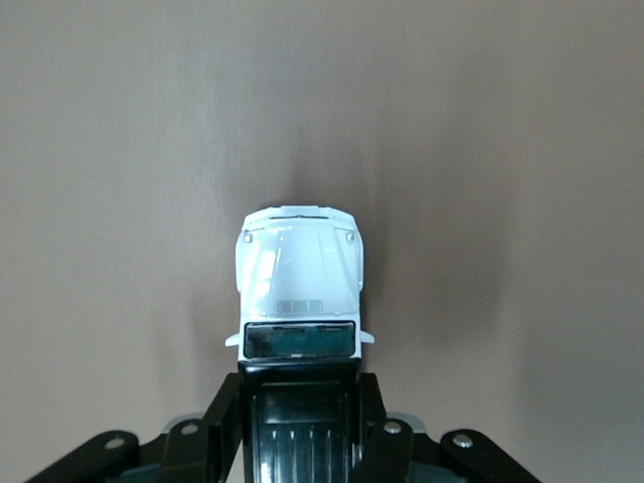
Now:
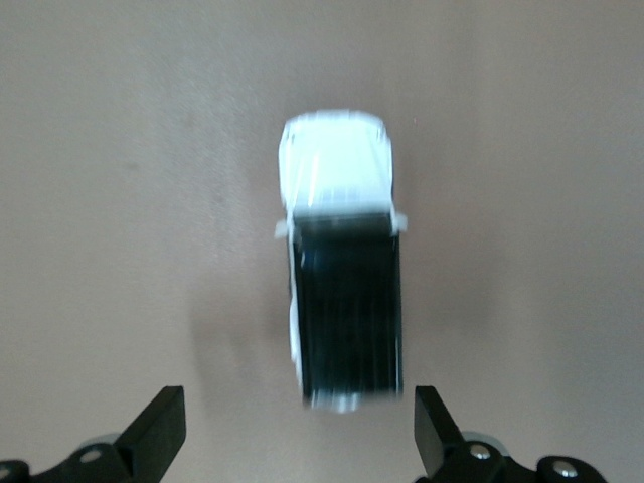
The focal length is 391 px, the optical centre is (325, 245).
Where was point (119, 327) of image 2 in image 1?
out of view
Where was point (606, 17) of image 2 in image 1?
[617, 412]
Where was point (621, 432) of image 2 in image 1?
out of view
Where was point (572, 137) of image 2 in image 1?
out of view
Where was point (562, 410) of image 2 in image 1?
out of view
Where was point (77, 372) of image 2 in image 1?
out of view
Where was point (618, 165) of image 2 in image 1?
out of view
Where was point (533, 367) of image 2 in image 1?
out of view
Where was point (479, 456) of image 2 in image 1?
on the gripper
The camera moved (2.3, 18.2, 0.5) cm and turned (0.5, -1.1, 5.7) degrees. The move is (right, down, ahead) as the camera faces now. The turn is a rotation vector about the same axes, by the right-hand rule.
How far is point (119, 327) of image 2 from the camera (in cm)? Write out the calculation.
Same point in image 1: out of view, so can't triangulate
Estimated depth ≈ 20.0 cm
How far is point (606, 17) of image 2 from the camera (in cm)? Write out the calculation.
Same point in image 1: (617, 412)
Lens distortion: small
With the camera's turn undone = (617, 412) rotated by (-0.5, 1.1, -5.7) degrees = (646, 388)
Parallax in y = 388 - 17 = 371 px
Pixels from centre = 388 - 245 = 143 px
Depth = (focal length × move down - pixels from centre × move ahead) / parallax = (391 × 18.2 - 143 × 0.5) / 371 = (7116.2 - 71.5) / 371 = 7044.7 / 371 = 19.0 cm
